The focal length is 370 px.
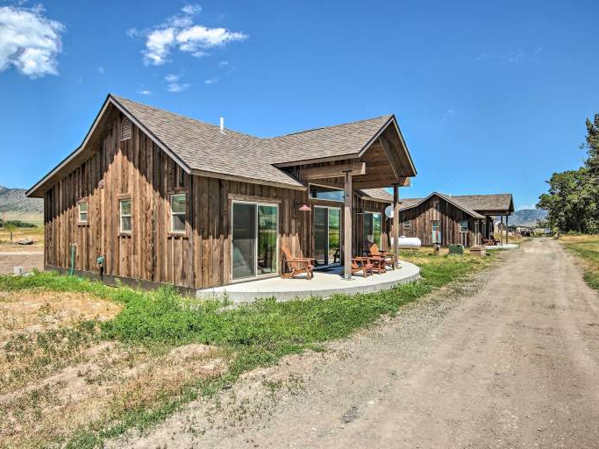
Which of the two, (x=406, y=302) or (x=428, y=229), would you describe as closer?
(x=406, y=302)

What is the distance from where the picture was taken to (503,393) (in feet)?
14.7

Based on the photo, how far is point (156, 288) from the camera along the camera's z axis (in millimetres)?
10120

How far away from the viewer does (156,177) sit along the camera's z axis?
10321 mm

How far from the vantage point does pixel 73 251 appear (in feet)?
43.5

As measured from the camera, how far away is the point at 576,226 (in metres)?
65.3

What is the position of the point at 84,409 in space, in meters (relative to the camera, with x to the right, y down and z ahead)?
(-2.32, 1.99, 3.90)

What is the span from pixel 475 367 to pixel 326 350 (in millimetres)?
2148

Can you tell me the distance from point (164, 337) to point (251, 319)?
1693mm

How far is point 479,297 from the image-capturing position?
35.1 feet

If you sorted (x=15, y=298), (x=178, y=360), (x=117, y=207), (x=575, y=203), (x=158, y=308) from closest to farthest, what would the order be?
(x=178, y=360), (x=158, y=308), (x=15, y=298), (x=117, y=207), (x=575, y=203)

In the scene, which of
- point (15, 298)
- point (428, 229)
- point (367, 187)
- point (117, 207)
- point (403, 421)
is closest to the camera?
point (403, 421)

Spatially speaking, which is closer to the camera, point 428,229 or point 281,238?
point 281,238

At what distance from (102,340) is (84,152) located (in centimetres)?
860

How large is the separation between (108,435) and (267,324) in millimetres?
3808

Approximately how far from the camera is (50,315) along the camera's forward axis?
7.55 metres

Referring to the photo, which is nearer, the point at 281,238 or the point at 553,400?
the point at 553,400

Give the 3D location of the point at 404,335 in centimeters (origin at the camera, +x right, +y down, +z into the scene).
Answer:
(192, 203, 676)

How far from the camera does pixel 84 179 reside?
12909mm

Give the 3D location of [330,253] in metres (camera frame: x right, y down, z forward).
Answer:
(1.27, 1.18, 15.25)

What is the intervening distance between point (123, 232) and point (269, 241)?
4.58 m

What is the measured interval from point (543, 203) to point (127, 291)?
8441cm

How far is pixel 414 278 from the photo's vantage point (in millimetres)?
13109
